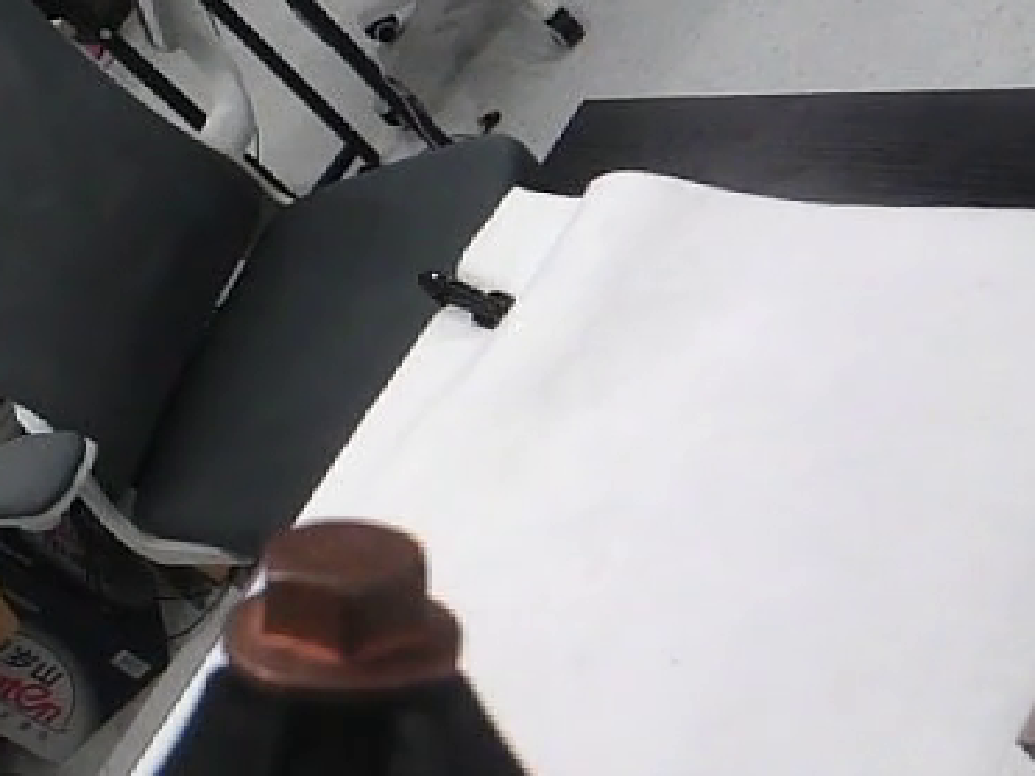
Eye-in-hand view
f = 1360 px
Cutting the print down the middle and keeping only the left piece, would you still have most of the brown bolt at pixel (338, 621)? yes
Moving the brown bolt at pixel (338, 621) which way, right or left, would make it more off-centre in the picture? left
